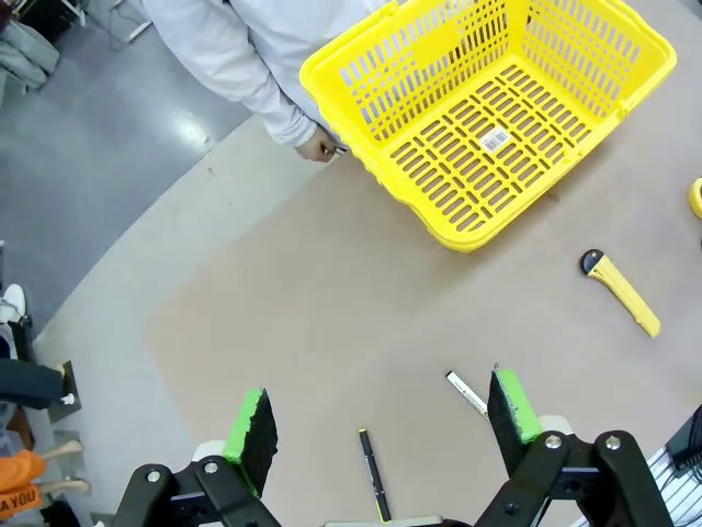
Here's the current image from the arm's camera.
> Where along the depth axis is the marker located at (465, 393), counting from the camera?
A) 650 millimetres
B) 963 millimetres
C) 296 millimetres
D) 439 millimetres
D
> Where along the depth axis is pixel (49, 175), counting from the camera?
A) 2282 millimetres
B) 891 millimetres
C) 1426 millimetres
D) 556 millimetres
A
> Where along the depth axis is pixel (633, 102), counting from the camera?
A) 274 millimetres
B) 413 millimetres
A
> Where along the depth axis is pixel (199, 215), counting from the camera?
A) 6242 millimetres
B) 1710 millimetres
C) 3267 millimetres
B
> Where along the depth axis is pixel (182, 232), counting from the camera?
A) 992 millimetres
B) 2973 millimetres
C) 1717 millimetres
C
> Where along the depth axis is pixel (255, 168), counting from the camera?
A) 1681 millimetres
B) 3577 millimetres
A
